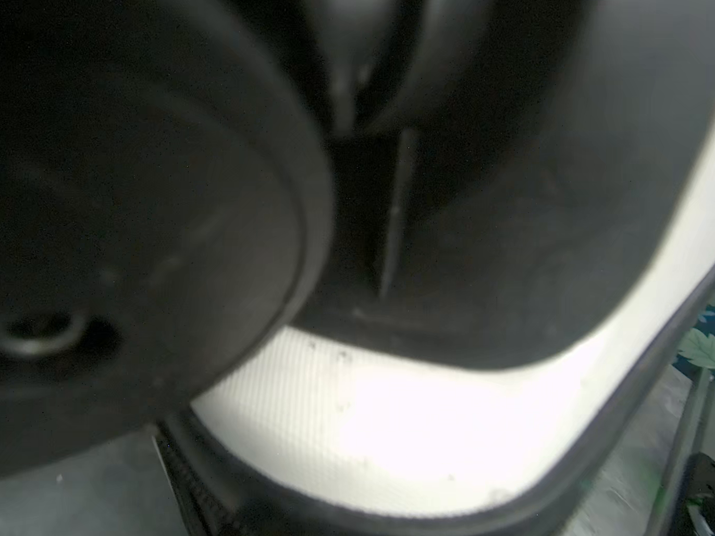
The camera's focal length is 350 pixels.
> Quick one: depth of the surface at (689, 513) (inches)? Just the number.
15.6
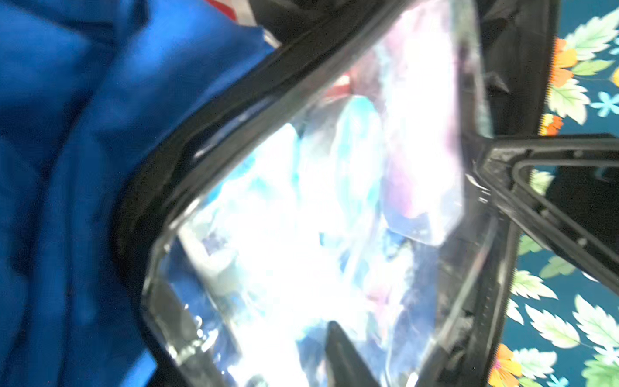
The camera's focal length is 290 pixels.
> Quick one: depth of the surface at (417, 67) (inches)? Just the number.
5.2
